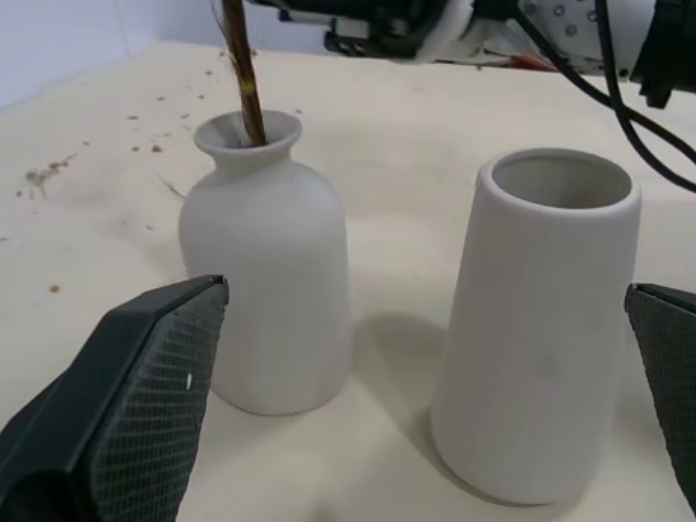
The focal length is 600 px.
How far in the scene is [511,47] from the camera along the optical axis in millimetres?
303

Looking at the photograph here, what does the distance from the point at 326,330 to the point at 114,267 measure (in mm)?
192

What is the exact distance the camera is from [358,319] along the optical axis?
336 millimetres

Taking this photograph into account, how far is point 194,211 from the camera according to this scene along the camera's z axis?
244 mm

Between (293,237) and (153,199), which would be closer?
(293,237)

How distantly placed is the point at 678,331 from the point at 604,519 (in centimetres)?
17.9

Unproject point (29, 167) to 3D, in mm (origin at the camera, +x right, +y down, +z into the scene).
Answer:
(-276, -81, 534)

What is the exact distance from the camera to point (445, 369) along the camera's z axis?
0.237 meters

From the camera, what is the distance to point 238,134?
253mm

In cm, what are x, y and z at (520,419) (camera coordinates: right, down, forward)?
(6.2, 5.7, 21.2)

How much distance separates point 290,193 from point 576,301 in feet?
0.381

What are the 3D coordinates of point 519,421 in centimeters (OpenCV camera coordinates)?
(6.2, 5.8, 21.3)

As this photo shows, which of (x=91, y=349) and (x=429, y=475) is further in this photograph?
(x=429, y=475)

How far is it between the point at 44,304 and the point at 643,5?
0.365m

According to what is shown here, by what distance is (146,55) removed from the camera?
0.837 m

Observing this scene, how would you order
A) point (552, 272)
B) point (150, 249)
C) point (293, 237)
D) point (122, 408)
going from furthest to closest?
point (150, 249)
point (293, 237)
point (552, 272)
point (122, 408)

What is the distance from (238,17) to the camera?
0.230 m

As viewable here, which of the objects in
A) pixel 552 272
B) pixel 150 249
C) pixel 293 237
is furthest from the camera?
pixel 150 249

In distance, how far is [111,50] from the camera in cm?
79.4

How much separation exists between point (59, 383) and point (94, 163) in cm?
51.2

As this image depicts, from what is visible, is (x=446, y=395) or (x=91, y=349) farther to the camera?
(x=446, y=395)

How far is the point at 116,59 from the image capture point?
0.803m

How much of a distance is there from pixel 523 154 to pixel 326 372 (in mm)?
133
